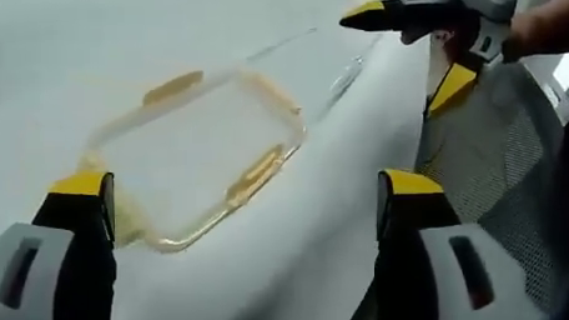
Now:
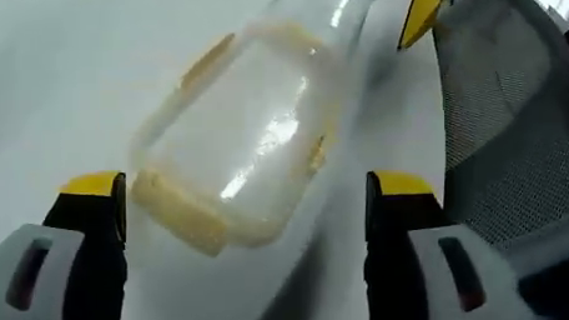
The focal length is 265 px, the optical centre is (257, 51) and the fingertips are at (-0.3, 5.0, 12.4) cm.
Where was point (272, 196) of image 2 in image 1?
[189, 218]
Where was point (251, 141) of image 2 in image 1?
[191, 168]
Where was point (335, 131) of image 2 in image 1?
[272, 179]
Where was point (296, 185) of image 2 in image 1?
[214, 215]
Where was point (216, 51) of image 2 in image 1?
[181, 83]
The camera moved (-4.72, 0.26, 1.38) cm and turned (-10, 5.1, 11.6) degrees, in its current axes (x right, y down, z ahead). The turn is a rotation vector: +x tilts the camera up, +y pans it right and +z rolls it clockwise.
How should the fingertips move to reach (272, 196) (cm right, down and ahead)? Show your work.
In image 1: (189, 218)
Lens distortion: too large to triangulate
Depth ≈ 14.6 cm
Right of the camera ≈ 1.0 cm
Down from the camera ≈ 9.0 cm
From the fingertips = (right, down, depth) - fingertips = (1.0, 9.0, 14.6) - (-0.3, 5.0, 12.4) = (1.3, 4.0, 2.2) cm
Between the fingers? no
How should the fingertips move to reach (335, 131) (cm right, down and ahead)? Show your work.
In image 1: (272, 179)
Lens distortion: small
With the camera's turn undone = (272, 179) rotated by (10, -5.1, -11.6) degrees = (268, 123)
Parallax in x = 268 - 335 = -67 px
Pixels from centre = 268 - 257 = 11 px
Depth = (focal length × move right - pixels from centre × move ahead) / parallax = (265 × (-4.72) - 11 × 1.38) / (-67) = (-1250.8 - 15.18) / (-67) = -1265.98 / (-67) = 18.9 cm
Right of the camera ≈ 5.9 cm
Down from the camera ≈ 6.2 cm
From the fingertips = (right, down, depth) - fingertips = (5.9, 6.2, 18.9) - (-0.3, 5.0, 12.4) = (6.2, 1.2, 6.5) cm
Between the fingers? no
